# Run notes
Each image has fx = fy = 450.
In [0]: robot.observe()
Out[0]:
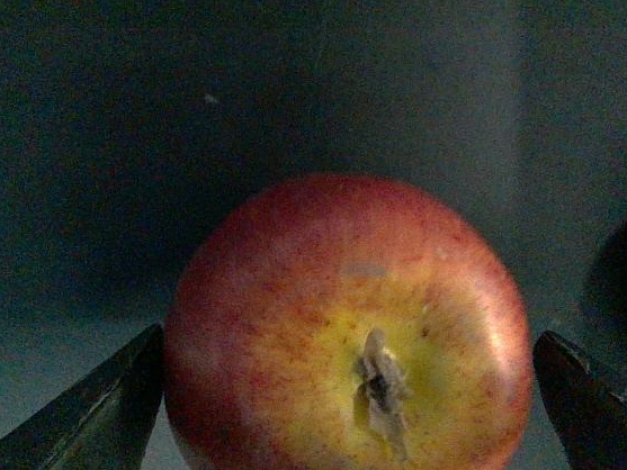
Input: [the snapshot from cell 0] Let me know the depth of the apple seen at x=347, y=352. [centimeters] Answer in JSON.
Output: {"estimate_cm": 7.2}
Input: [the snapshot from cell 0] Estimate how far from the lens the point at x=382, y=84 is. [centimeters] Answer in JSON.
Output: {"estimate_cm": 14.2}
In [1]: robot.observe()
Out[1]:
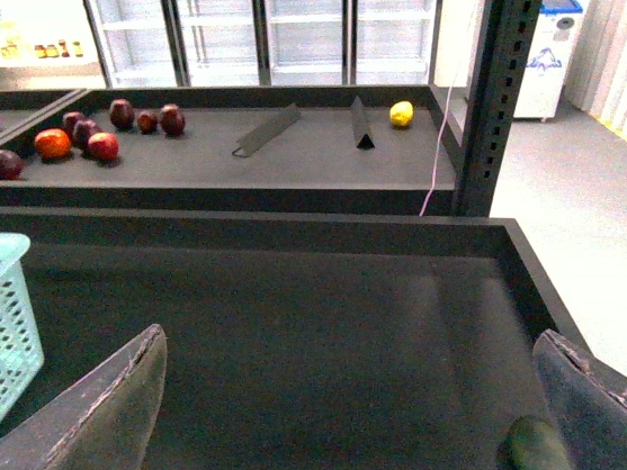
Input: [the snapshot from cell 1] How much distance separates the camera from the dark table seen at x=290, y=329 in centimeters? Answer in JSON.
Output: {"estimate_cm": 66.2}
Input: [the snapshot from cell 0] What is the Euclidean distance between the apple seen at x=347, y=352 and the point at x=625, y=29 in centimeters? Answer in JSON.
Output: {"estimate_cm": 15.4}
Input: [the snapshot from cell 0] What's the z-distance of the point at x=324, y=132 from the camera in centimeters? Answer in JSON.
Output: {"estimate_cm": 13.9}
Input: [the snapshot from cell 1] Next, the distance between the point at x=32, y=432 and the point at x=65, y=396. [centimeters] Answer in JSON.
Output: {"estimate_cm": 0.7}
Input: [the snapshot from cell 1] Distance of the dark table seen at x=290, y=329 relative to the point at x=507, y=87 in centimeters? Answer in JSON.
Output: {"estimate_cm": 48.7}
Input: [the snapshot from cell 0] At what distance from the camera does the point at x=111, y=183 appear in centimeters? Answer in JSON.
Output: {"estimate_cm": 13.2}
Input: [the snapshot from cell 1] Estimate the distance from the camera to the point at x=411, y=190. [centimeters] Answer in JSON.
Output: {"estimate_cm": 87.4}
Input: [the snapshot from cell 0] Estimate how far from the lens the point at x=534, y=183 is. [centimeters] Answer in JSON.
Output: {"estimate_cm": 14.5}
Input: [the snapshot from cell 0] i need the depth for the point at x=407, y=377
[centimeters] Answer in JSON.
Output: {"estimate_cm": 7.4}
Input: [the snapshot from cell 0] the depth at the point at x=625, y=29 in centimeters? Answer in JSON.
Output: {"estimate_cm": 15.0}
